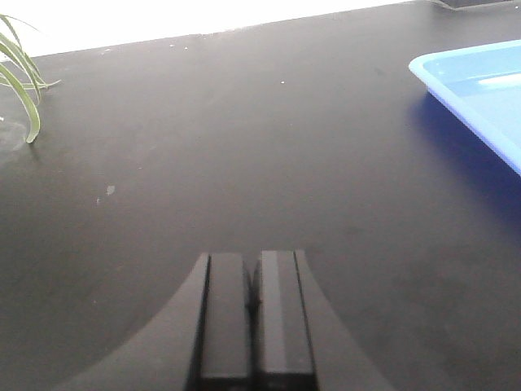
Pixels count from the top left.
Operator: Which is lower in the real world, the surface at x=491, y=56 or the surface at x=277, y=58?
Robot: surface at x=277, y=58
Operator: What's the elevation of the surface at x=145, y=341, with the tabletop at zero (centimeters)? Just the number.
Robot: 14.7
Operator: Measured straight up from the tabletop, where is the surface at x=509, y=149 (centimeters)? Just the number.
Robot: 3.1
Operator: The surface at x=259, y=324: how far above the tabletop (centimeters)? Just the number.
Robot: 13.8
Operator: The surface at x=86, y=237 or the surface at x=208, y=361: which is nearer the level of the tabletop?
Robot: surface at x=86, y=237
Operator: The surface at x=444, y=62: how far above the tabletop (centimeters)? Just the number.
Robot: 2.9
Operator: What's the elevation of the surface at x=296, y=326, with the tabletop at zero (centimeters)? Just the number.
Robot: 13.9
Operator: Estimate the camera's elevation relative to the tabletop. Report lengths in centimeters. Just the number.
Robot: 21.2
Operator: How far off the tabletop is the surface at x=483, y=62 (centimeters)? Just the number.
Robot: 2.4
